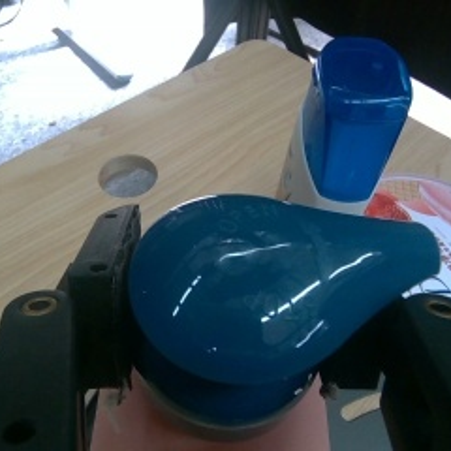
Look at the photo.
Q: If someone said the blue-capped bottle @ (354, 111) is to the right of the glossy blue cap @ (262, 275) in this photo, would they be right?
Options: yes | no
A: yes
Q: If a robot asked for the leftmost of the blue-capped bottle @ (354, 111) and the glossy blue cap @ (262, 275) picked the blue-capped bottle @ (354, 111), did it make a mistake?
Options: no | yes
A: yes
